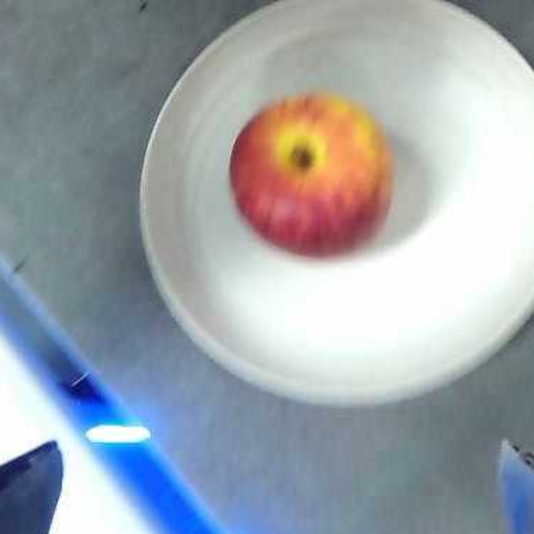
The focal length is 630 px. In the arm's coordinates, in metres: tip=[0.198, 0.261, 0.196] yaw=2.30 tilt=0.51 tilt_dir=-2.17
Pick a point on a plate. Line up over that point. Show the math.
Plate: at (379, 323)
Where the gripper would land: (340, 432)
Gap right in the image ≈ 0.020 m
Gap up in the image ≈ 0.054 m
Image right, in the arm's axes = (cos(yaw), sin(yaw)) = (cos(2.30), sin(2.30)) = (-0.666, 0.746)
Image up, in the arm's axes = (-sin(yaw), cos(yaw)) = (-0.746, -0.666)
Move = gap right * image right + gap up * image up = 0.020 * (-0.666, 0.746) + 0.054 * (-0.746, -0.666) = (-0.054, -0.021) m
Target = tip + move = (0.198, 0.261) + (-0.054, -0.021) = (0.144, 0.240) m
Length of the move = sqrt((-0.054)^2 + (-0.021)^2) = 0.058 m
Lined up before the move (within 0.02 m)? 0.058 >= 0.02, so no
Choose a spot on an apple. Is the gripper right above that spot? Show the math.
Apple: at (310, 158)
Where the gripper would land: (340, 432)
Gap right in the image ≈ -0.008 m
Gap up in the image ≈ 0.111 m
Image right, in the arm's axes = (cos(yaw), sin(yaw)) = (cos(2.30), sin(2.30)) = (-0.666, 0.746)
Image up, in the arm's axes = (-sin(yaw), cos(yaw)) = (-0.746, -0.666)
Move = gap right * image right + gap up * image up = -0.008 * (-0.666, 0.746) + 0.111 * (-0.746, -0.666) = (-0.077, -0.080) m
Target = tip + move = (0.198, 0.261) + (-0.077, -0.080) = (0.121, 0.181) m
Length of the move = sqrt((-0.077)^2 + (-0.080)^2) = 0.111 m
Lined up (within 0.02 m)? 0.111 >= 0.02, so no
